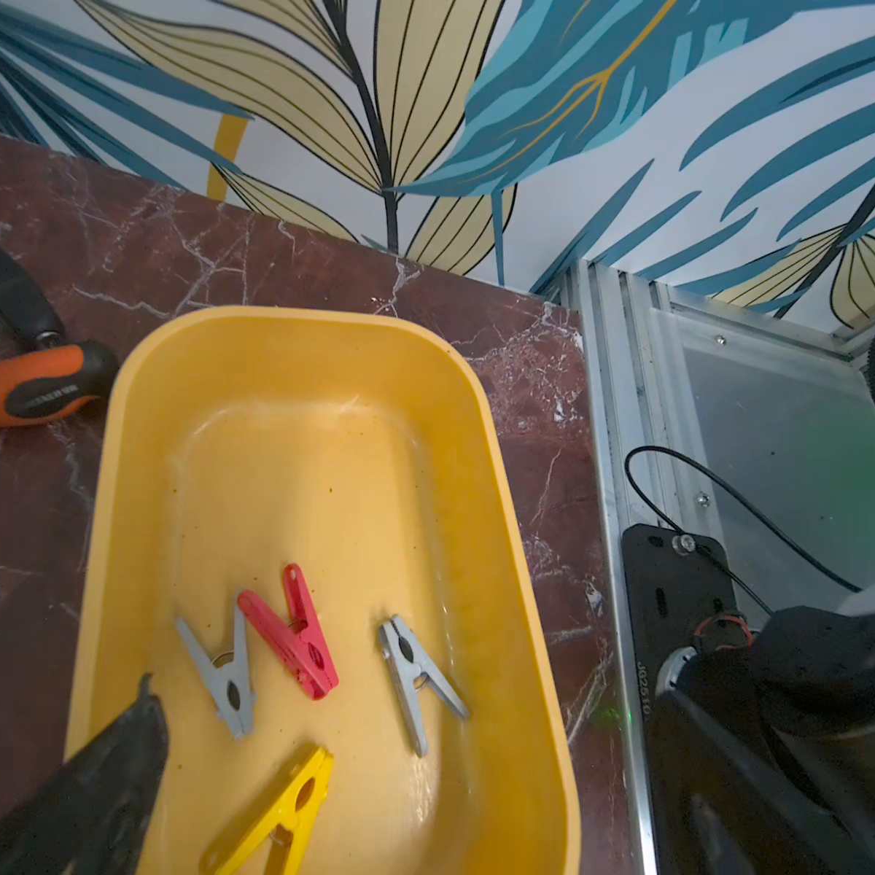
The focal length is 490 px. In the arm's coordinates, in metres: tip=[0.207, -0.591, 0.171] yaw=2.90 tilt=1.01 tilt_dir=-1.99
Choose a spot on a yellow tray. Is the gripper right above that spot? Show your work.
Yellow tray: pixel (285, 318)
Where the gripper would land: (317, 725)
Error right in the picture ~ -0.038 m
Error up in the picture ~ 0.157 m
Picture right, in the arm's axes = (cos(yaw), sin(yaw)) = (cos(2.90), sin(2.90)) = (-0.971, 0.239)
Picture up, in the arm's axes = (-sin(yaw), cos(yaw)) = (-0.239, -0.971)
Move = error right * picture right + error up * picture up = -0.038 * (-0.971, 0.239) + 0.157 * (-0.239, -0.971) = (-0.001, -0.162) m
Target = tip + move = (0.207, -0.591) + (-0.001, -0.162) = (0.206, -0.753) m
Distance to move = sqrt((-0.001)**2 + (-0.162)**2) = 0.162 m
Lined up (within 0.02 m)? 0.162 >= 0.02, so no
